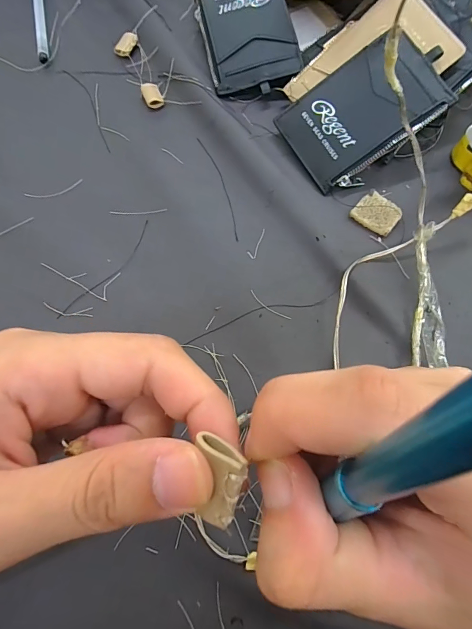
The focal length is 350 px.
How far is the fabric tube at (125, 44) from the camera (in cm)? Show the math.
Opposite edges: (134, 32), (118, 56)
Actual size ≈ 2.5 cm
Apparent size = √((134 - 118)² + (56 - 32)²) = 29 px
Distance from the camera = focal length × actual size / apparent size = 350 × 2.5 / 29 = 30.2 cm
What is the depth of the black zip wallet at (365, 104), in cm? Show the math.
Opposite edges: (296, 156), (430, 62)
Actual size ≈ 12.2 cm
Apparent size = √((430 - 296)² + (156 - 62)²) = 164 px
Distance from the camera = focal length × actual size / apparent size = 350 × 12.2 / 164 = 26.0 cm
